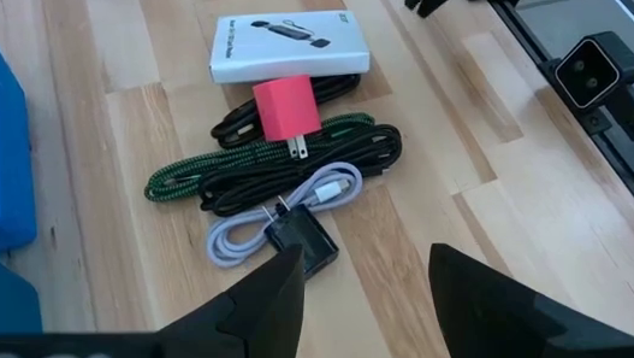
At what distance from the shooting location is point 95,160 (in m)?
0.292

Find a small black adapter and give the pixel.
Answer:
(297, 234)

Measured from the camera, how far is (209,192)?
0.270 metres

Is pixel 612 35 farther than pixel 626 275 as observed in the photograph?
Yes

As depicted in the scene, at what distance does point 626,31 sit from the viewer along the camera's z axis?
166.7cm

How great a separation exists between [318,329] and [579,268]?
19.3 centimetres

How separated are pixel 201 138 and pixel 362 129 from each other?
0.123m

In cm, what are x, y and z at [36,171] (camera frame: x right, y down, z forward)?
(-19.9, -0.5, 28.5)

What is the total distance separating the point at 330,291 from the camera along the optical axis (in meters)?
0.256

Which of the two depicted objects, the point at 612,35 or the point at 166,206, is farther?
the point at 612,35

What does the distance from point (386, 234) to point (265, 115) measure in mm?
118

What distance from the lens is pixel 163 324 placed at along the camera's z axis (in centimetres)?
24.3

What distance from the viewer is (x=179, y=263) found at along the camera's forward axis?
0.854 feet

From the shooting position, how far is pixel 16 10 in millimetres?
353

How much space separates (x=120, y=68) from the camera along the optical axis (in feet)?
1.083

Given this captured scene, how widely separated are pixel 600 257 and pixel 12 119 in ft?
1.384

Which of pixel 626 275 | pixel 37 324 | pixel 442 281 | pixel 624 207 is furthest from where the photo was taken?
pixel 624 207

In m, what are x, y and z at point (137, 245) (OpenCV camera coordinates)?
(-0.120, 0.044, 0.264)
